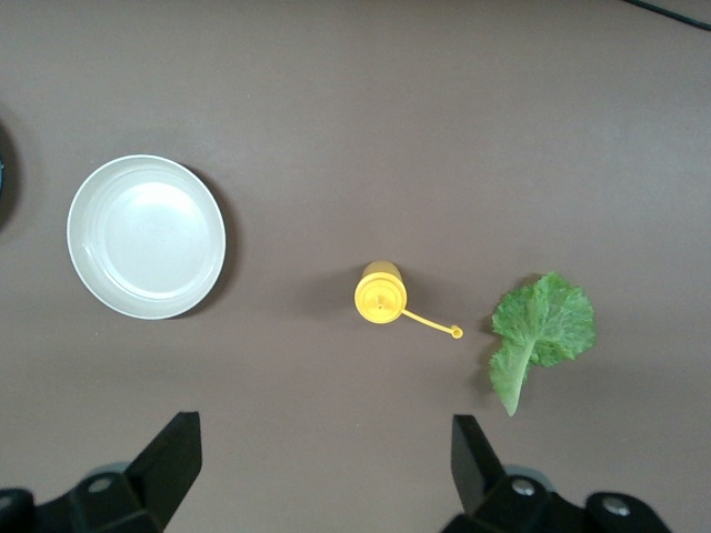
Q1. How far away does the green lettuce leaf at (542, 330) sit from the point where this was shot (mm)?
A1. 502 mm

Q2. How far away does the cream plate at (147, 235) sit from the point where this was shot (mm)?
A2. 535 mm

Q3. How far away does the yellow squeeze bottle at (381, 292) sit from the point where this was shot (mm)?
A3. 377 mm

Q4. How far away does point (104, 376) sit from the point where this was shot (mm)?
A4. 569 mm

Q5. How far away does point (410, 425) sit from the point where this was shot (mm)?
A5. 551 mm

